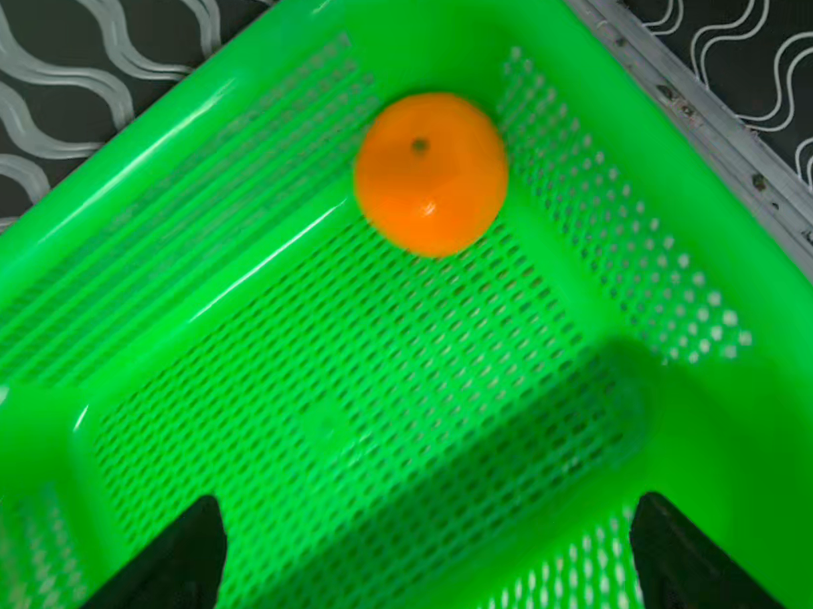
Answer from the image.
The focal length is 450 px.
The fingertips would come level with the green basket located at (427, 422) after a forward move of 116 mm.
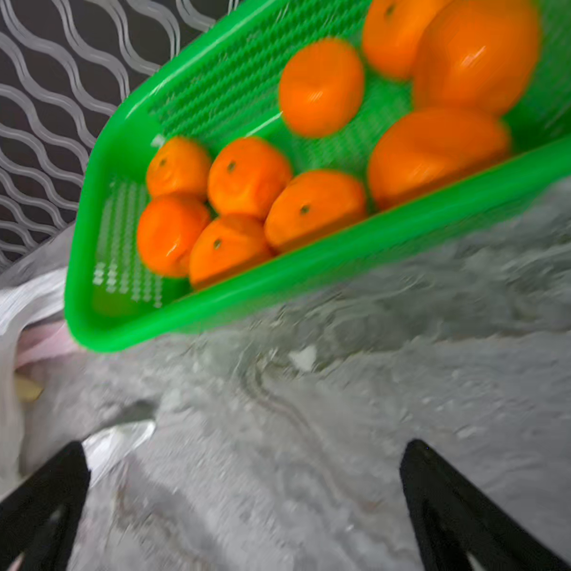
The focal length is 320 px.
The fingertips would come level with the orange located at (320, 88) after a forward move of 247 mm.
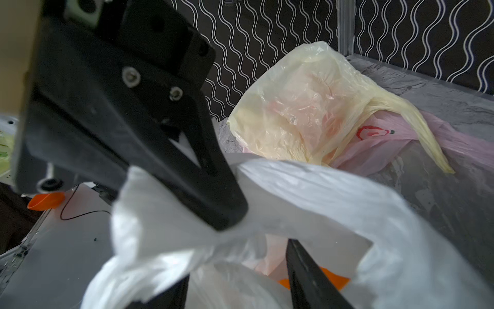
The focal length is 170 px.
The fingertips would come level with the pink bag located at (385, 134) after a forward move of 260 mm.
